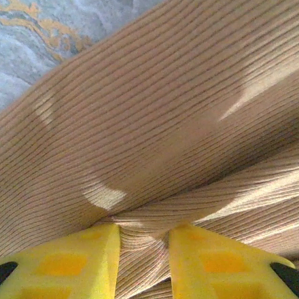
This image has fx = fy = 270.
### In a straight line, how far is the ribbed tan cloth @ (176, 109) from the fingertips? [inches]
The ribbed tan cloth @ (176, 109) is 2.0 inches away.

